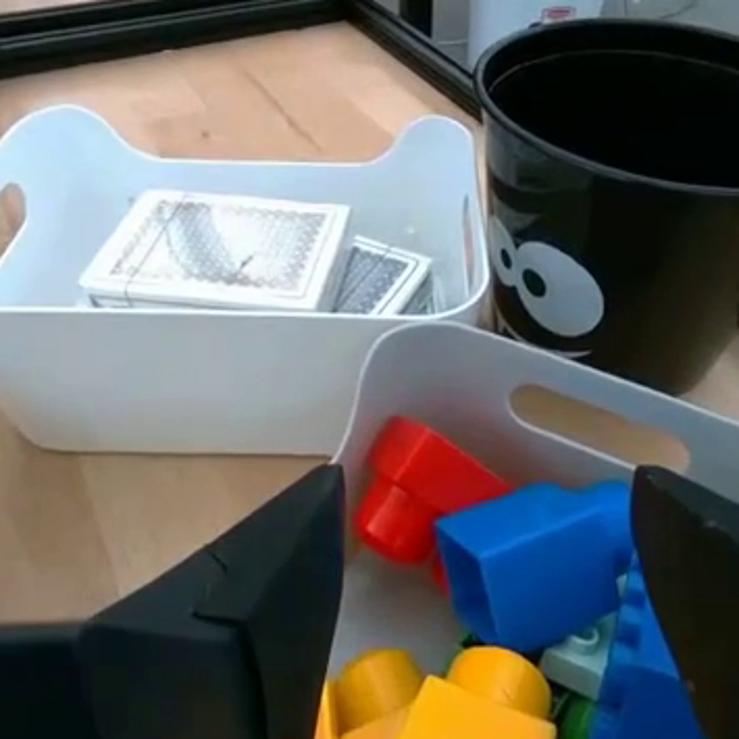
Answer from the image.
Question: In a selfie-style mirrored version of this photo, is the blue block at [536, 548] on the right side?
Answer: No

Question: If this photo were flipped left to right, which half would the blue block at [536, 548] appear in, left or right?
Answer: Left

